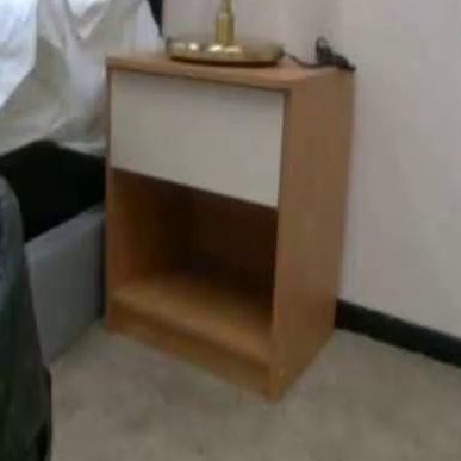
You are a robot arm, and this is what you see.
Width across the nightstand at column 229, row 157, please.
[A] 775 mm
[B] 308 mm
[C] 488 mm
[D] 1229 mm
C

